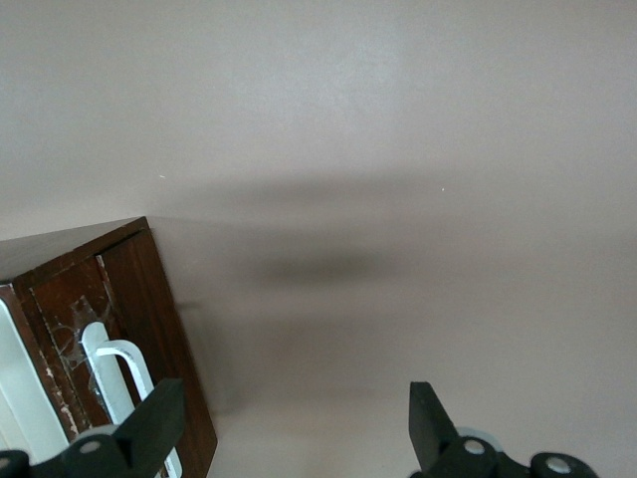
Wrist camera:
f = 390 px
How far does the point at column 230, row 53 lie from the point of view of this shot? I need it in cm. Roughly is fine. Leave out the unit.
41
Distance from camera to the point at column 105, row 219: does it exceed 70cm? (yes/no)
no
How much distance separates the camera from the point at column 233, row 88? I need it in cm. Roughly is fine. Leave out the unit.
42
From the viewpoint of this shot, is the point at column 94, row 439 under 5.2cm away? (yes/no)
no
How far would I have to move to get from the point at column 94, row 439 to the point at column 230, row 53 in a straight line? I need it in cm. Roughly is fine. Leave out the unit.
40
What distance is the point at column 252, row 212 from the camera at? I need it in cm. Roughly is fine. Leave out the unit.
46
Find the depth of the point at column 489, row 24. I need it in cm. Roughly is fine. Leave out the unit.
40
